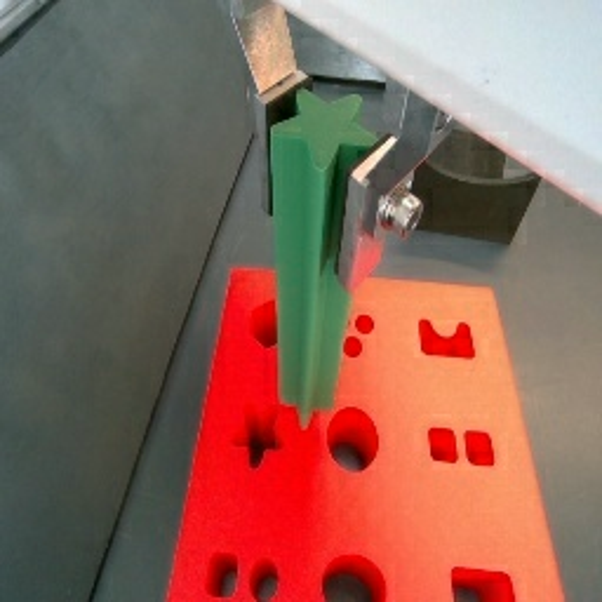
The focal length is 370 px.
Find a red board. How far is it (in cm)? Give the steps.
Position in the image: (445, 499)
Opposite edges: (201, 436), (525, 436)
Size in pixels = 525 - 201 = 324 px
Physical size ≈ 22.7 cm
Depth = focal length * physical size / size in pixels = 370 * 22.7 / 324 = 25.9 cm
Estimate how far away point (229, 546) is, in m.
0.225
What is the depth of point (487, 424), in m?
0.259
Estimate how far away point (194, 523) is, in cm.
23.2
